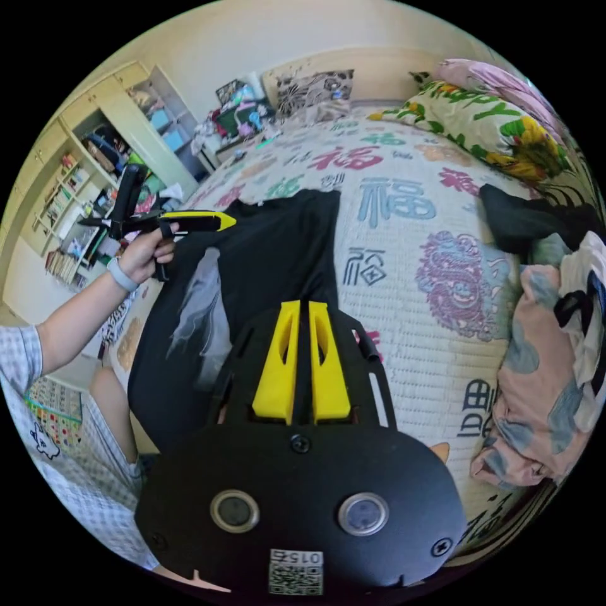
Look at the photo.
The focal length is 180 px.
### The point at column 387, row 177 — depth, in mm? Answer in JSON.
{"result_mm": 307}

### Need depth of the point at column 442, row 312 from the camera. Measure in mm. Answer in JSON.
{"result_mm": 181}

### camera to the point at column 376, row 178 distance pls
Measure in mm. Answer in JSON.
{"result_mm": 314}

### Guess how far the point at column 408, row 420 is from the lens. Measure in mm. Answer in JSON.
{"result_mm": 150}

### Say the depth of the point at column 194, row 406. Measure in mm. Answer in JSON.
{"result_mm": 237}

